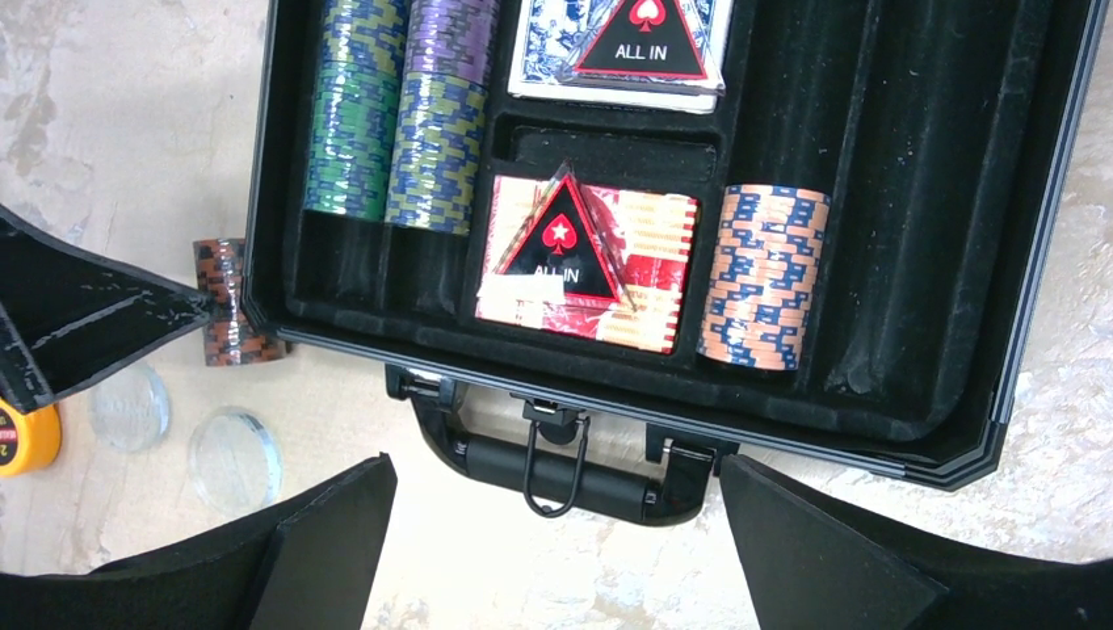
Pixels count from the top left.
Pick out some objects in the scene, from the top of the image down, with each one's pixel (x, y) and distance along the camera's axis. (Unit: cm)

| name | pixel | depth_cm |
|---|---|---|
| black triangular all-in button | [641, 38] | 23.0 |
| green poker chip stack | [356, 95] | 25.7 |
| black poker chip case | [940, 137] | 22.2 |
| purple poker chip stack | [435, 162] | 24.7 |
| black triangular all-in button | [563, 240] | 24.2 |
| brown poker chip stack | [769, 244] | 20.8 |
| red playing card deck | [562, 255] | 24.3 |

